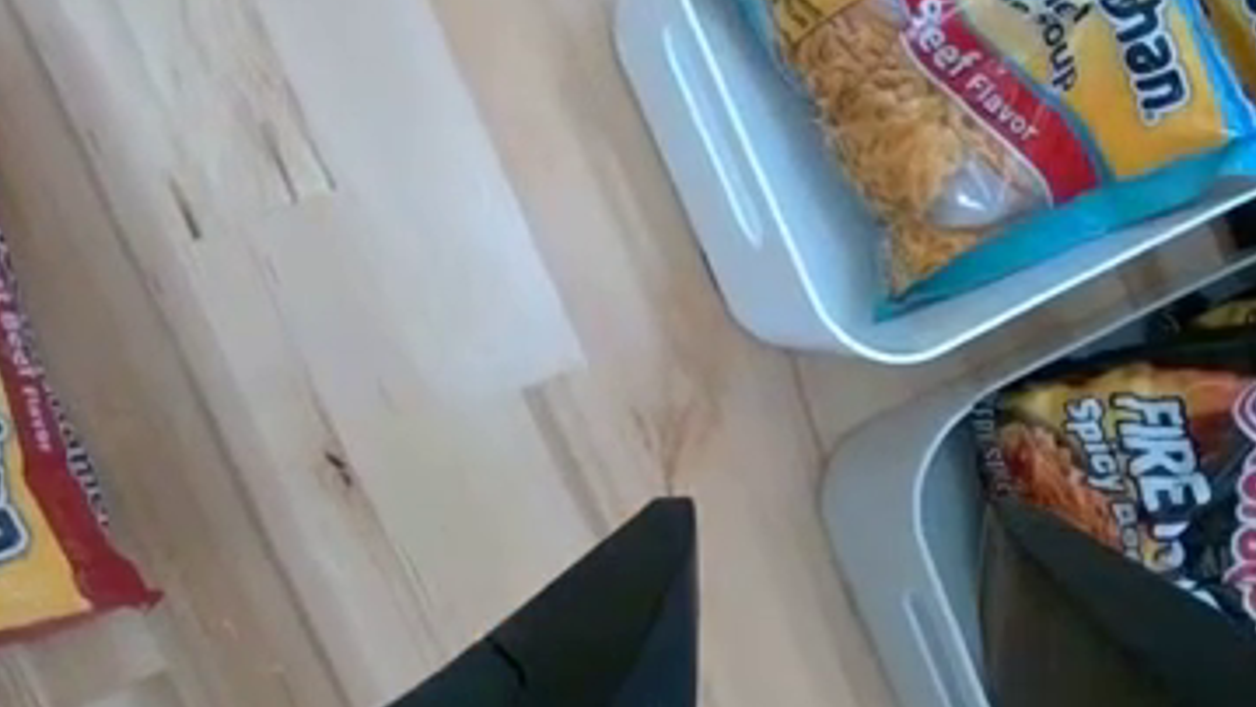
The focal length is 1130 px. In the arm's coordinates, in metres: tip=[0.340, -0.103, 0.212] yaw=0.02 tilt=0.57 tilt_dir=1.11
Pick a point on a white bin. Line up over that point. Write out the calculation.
White bin: at (704, 124)
Going straight down, the gripper lands at: (556, 526)
Error right in the picture ~ 0.027 m
Error up in the picture ~ 0.101 m
Picture right, in the arm's axes = (cos(yaw), sin(yaw)) = (cos(0.02), sin(0.02)) = (1.000, 0.020)
Picture up, in the arm's axes = (-sin(yaw), cos(yaw)) = (-0.020, 1.000)
Move = error right * picture right + error up * picture up = 0.027 * (1.000, 0.020) + 0.101 * (-0.020, 1.000) = (0.025, 0.102) m
New position = tip + move = (0.340, -0.103) + (0.025, 0.102) = (0.365, -0.001) m
Distance to move = sqrt(0.025**2 + 0.102**2) = 0.105 m
Lined up already (within 0.02 m)? 0.105 >= 0.02, so no
